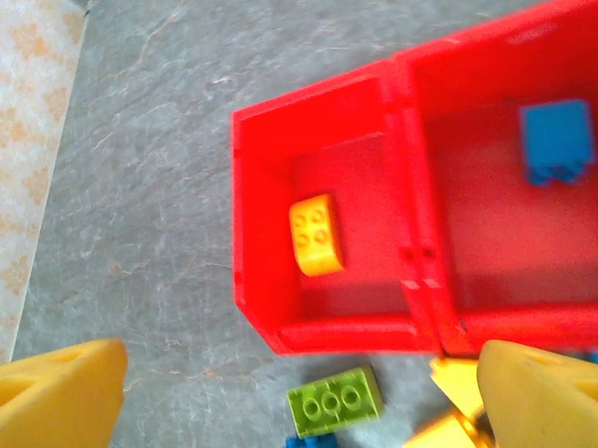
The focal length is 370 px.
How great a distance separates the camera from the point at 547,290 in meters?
0.227

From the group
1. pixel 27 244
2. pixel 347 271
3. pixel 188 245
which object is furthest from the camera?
pixel 27 244

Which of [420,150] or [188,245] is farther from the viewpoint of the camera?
[188,245]

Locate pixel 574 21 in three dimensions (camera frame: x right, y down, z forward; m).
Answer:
(0.138, -0.102, 0.184)

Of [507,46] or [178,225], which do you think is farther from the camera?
[178,225]

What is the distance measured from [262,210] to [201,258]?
0.406 feet

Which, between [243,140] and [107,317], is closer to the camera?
[243,140]

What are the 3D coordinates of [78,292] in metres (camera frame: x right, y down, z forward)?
(-0.272, 0.087, 0.440)

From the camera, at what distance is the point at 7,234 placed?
1.765 feet

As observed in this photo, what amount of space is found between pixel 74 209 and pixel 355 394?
42.7 cm

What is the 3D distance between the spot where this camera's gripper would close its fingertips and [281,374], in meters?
0.227

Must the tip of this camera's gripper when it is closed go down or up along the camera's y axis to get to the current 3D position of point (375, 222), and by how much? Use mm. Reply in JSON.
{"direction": "up", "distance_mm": 34}

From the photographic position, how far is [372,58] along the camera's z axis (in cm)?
31.7

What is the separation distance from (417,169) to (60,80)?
25.50 inches

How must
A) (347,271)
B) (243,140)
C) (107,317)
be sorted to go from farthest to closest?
(107,317)
(347,271)
(243,140)

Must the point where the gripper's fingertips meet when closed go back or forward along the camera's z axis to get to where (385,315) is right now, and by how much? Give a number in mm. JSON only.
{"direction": "forward", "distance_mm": 140}

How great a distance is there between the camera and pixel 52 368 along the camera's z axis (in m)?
0.073

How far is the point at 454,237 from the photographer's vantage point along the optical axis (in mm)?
256

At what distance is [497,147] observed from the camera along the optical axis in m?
0.255

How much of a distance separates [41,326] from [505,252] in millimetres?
530

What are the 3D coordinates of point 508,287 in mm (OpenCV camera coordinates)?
(134, 43, 236)

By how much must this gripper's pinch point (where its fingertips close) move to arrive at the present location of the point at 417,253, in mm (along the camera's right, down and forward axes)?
(60, -18, 98)

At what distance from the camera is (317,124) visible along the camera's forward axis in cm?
27.6

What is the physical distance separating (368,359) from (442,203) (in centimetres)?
12.7

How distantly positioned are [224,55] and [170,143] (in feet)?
0.377

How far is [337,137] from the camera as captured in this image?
30.0 centimetres

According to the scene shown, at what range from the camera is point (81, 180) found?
1.578 ft
